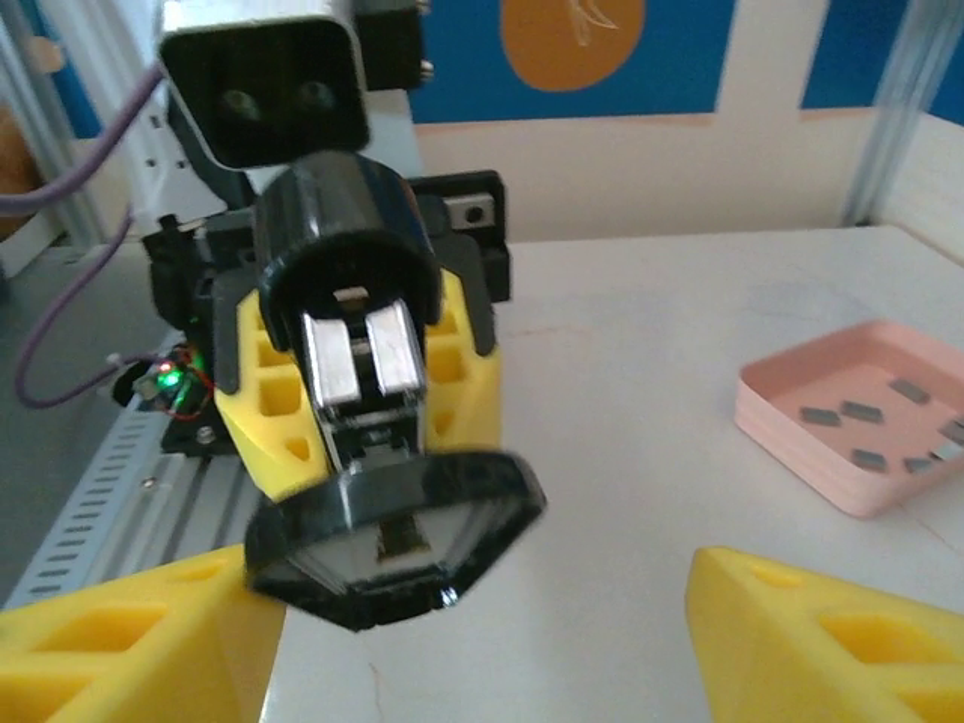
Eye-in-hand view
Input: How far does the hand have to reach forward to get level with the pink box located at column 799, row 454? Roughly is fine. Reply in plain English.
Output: The along-axis distance from the fingertips to the pink box located at column 799, row 454 works out to 26cm.
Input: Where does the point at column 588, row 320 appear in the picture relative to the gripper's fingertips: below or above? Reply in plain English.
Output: The point at column 588, row 320 appears above the gripper's fingertips in the picture.
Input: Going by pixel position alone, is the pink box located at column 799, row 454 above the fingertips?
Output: Yes.
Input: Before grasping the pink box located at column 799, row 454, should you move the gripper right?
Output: Yes
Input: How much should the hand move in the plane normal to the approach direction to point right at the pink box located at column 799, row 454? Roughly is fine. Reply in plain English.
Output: In the gripper frame, pointing the fingers straight at the pink box located at column 799, row 454 calls for a shift of 21cm right and 16cm down.
